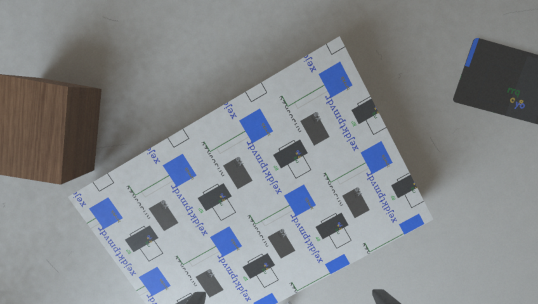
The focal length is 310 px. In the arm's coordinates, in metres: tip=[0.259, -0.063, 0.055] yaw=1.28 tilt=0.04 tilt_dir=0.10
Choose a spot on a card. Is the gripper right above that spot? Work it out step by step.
Card: at (500, 81)
Where the gripper would land: (278, 219)
Offset right in the picture ≈ 0.189 m
Offset up in the picture ≈ 0.106 m
Picture right, in the arm's axes = (cos(yaw), sin(yaw)) = (cos(1.28), sin(1.28)) = (0.287, 0.958)
Picture up, in the arm's axes = (-sin(yaw), cos(yaw)) = (-0.958, 0.287)
Move = offset right × picture right + offset up × picture up = 0.189 × (0.287, 0.958) + 0.106 × (-0.958, 0.287) = (-0.047, 0.211) m
New position = tip + move = (0.259, -0.063) + (-0.047, 0.211) = (0.212, 0.148) m
Distance to move = √((-0.047)² + 0.211²) = 0.216 m
Lined up (within 0.02 m)? 0.216 ≥ 0.02, so no
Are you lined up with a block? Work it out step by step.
Block: at (47, 128)
Where the gripper would land: (278, 219)
Offset right in the picture ≈ -0.160 m
Offset up in the picture ≈ 0.075 m
Picture right, in the arm's axes = (cos(yaw), sin(yaw)) = (cos(1.28), sin(1.28)) = (0.287, 0.958)
Picture up, in the arm's axes = (-sin(yaw), cos(yaw)) = (-0.958, 0.287)
Move = offset right × picture right + offset up × picture up = -0.160 × (0.287, 0.958) + 0.075 × (-0.958, 0.287) = (-0.118, -0.132) m
New position = tip + move = (0.259, -0.063) + (-0.118, -0.132) = (0.141, -0.195) m
Distance to move = √((-0.118)² + (-0.132)²) = 0.177 m
Lined up (within 0.02 m)? 0.177 ≥ 0.02, so no
